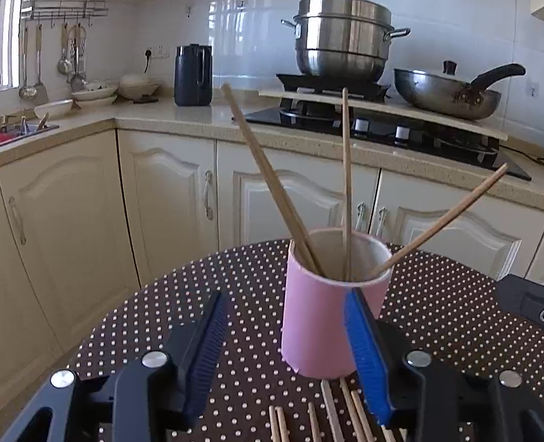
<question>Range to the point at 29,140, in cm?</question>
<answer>Approximately 65.9 cm.</answer>
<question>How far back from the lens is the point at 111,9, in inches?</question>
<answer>That's 47.4 in.</answer>
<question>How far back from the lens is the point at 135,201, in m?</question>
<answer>Around 1.031 m.</answer>
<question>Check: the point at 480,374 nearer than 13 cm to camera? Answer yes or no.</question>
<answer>no</answer>
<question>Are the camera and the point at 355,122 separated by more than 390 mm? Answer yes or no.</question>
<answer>yes</answer>
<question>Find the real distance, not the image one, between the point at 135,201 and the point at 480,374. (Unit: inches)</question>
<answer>About 41.8 in apart.</answer>
